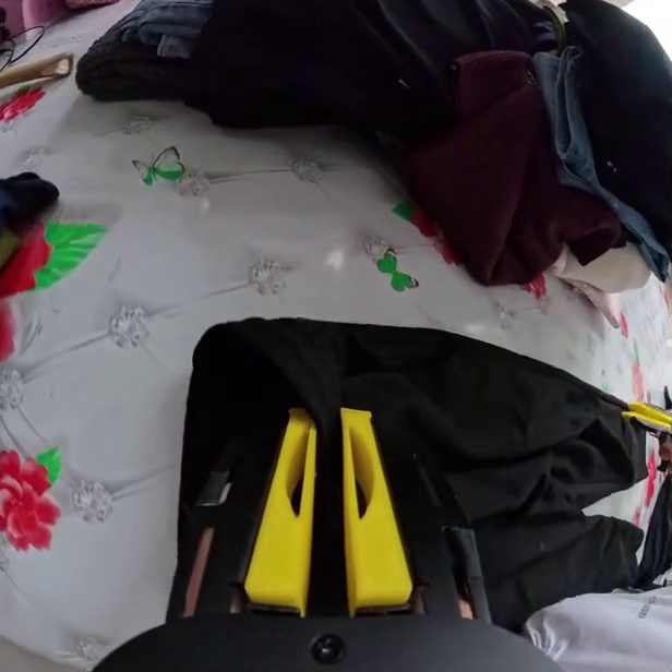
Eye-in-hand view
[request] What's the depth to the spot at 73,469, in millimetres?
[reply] Approximately 145 mm.
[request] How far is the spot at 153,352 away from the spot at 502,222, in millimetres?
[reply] Approximately 340 mm.
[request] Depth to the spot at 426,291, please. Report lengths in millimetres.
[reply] Approximately 292 mm.
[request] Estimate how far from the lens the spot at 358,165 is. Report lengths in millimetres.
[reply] Approximately 303 mm.
